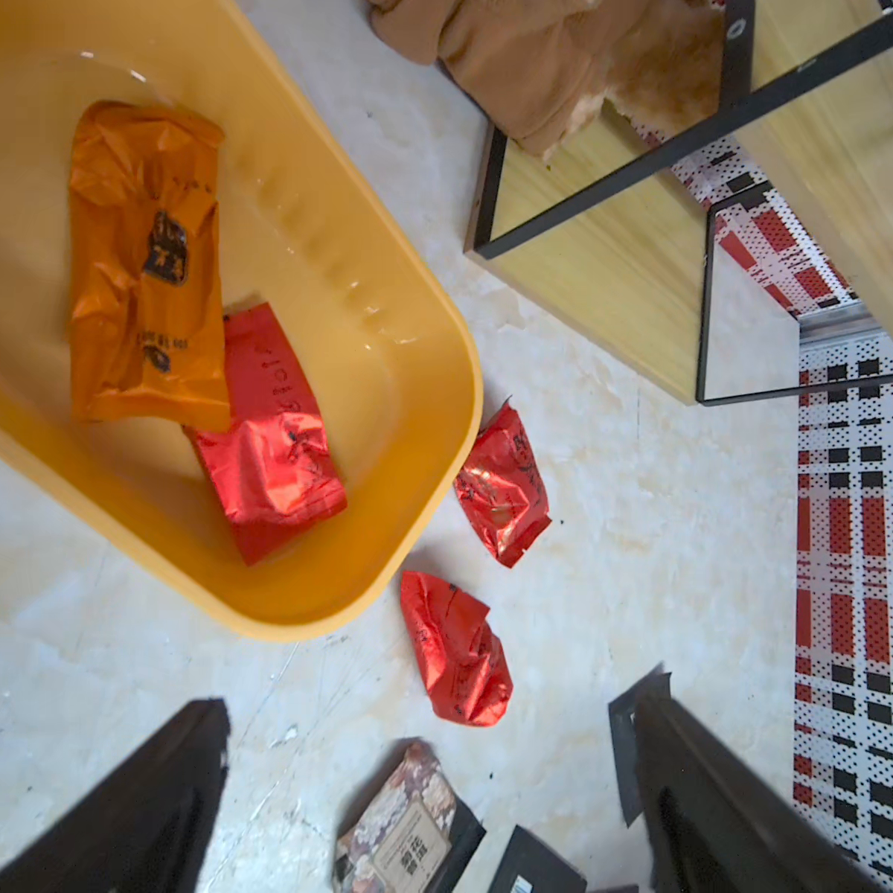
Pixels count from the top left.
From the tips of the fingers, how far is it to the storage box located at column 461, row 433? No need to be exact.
about 16cm

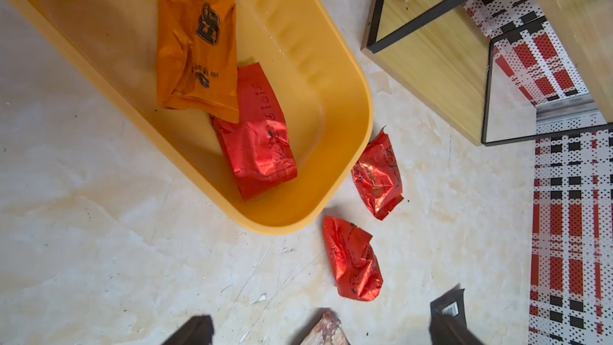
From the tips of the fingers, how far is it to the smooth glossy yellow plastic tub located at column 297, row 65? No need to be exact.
about 23cm

